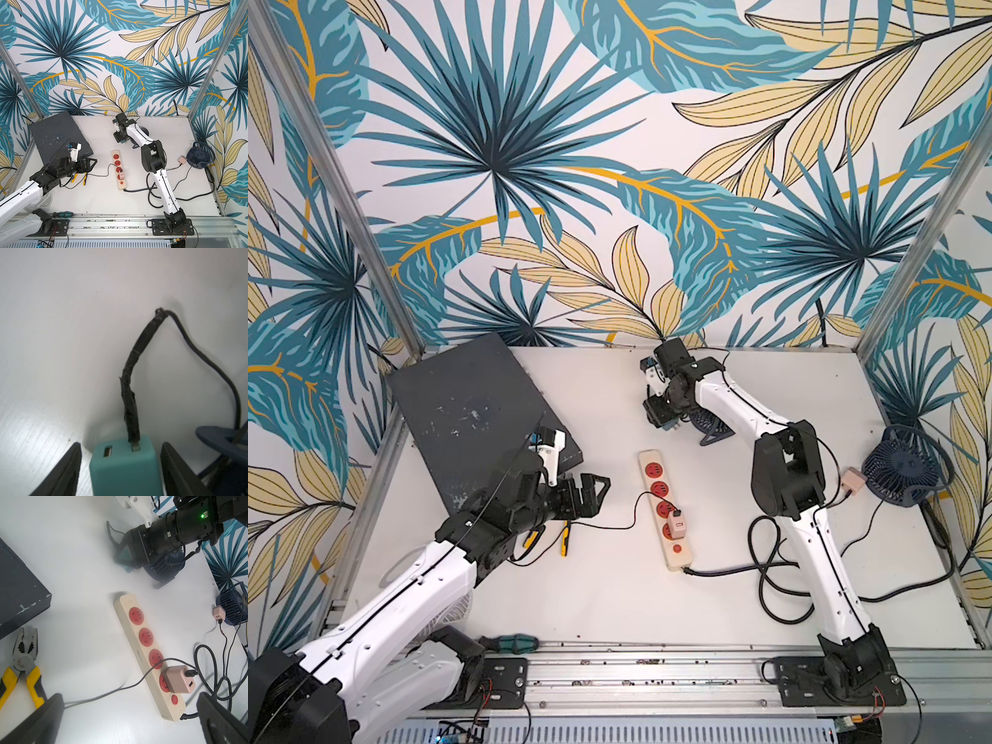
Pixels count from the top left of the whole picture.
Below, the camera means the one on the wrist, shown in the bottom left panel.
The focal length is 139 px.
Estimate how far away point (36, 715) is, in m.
0.07
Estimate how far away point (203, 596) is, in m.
0.54
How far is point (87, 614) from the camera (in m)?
0.26
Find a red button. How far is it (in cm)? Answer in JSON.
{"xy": [174, 699], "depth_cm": 26.9}
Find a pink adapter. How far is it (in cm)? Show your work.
Pixel: (178, 680)
Endpoints: (164, 679), (193, 679)
Size in the image = 193 - 164 = 29 px
Real size ~ 5.2 cm
Depth = focal length * real size / size in the image = 139 * 5.2 / 29 = 24.9 cm
